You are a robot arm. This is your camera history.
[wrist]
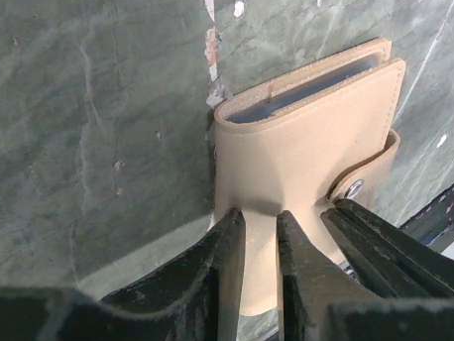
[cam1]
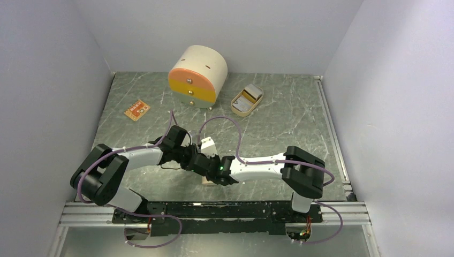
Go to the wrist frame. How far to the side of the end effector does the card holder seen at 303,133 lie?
Right 1.5 cm

